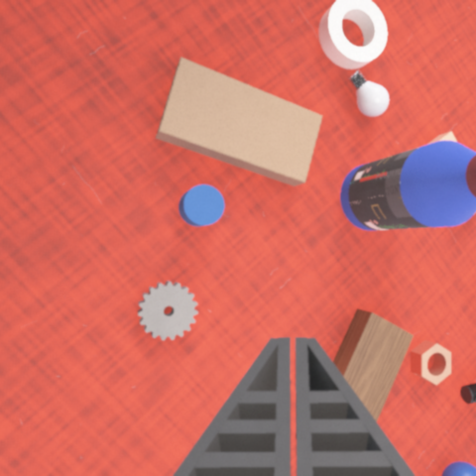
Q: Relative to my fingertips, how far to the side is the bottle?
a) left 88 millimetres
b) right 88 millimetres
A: b
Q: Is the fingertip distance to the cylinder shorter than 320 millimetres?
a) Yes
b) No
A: a
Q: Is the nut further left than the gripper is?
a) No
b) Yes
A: a
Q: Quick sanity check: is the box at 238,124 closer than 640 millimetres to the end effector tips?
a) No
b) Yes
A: b
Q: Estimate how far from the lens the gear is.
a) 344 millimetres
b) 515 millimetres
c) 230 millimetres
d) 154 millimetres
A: a
